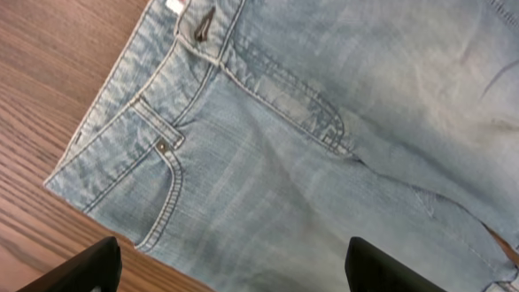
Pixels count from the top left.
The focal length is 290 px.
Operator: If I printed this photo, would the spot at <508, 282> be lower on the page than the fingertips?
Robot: Yes.
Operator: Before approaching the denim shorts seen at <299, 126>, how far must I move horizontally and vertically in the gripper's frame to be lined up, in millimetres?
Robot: Move 61 millimetres to the right and 28 millimetres down.
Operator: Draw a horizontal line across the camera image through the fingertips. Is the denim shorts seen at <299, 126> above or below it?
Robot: In the camera image, the denim shorts seen at <299, 126> is above the fingertips.
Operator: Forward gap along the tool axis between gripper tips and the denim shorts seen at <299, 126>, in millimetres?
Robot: 187 millimetres ahead.
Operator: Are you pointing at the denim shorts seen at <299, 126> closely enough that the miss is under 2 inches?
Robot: No.
